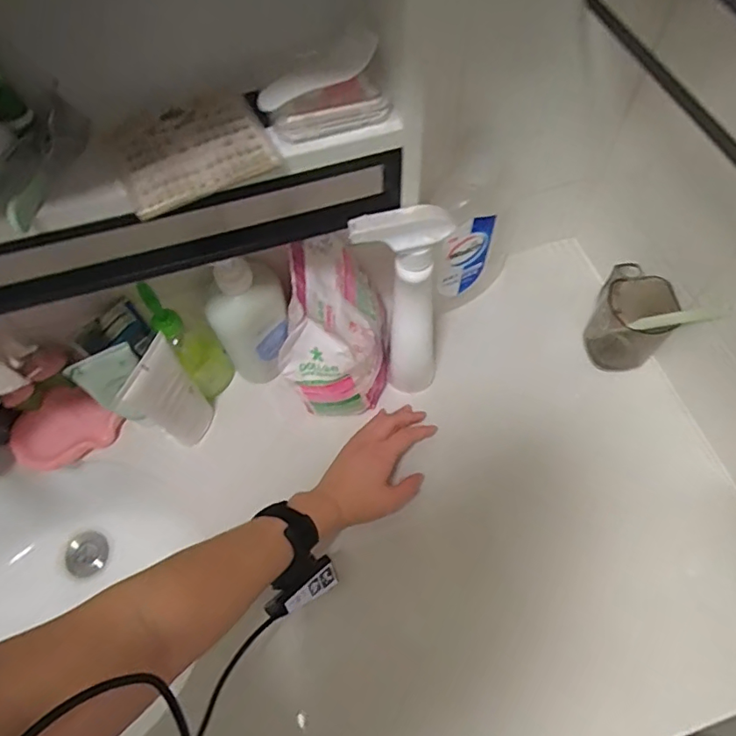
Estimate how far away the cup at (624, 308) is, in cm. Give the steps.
Endpoints: (656, 275), (605, 371)
Real span ≈ 13.2 cm
Span in the image = sqrt((656 - 605)^2 + (371 - 275)^2) = 109 px
Focal length ≈ 530 px
Depth = focal length * real span / span in the image = 530 * 13.2 / 109 = 64.2 cm
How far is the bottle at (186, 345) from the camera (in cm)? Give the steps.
Endpoints: (142, 282), (224, 391)
Real span ≈ 15.6 cm
Span in the image = sqrt((224 - 142)^2 + (391 - 282)^2) = 136 px
Depth = focal length * real span / span in the image = 530 * 15.6 / 136 = 60.8 cm
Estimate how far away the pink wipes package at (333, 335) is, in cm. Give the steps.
Endpoints: (333, 233), (333, 415)
Real span ≈ 20.2 cm
Span in the image = 415 - 233 = 182 px
Depth = focal length * real span / span in the image = 530 * 20.2 / 182 = 58.8 cm
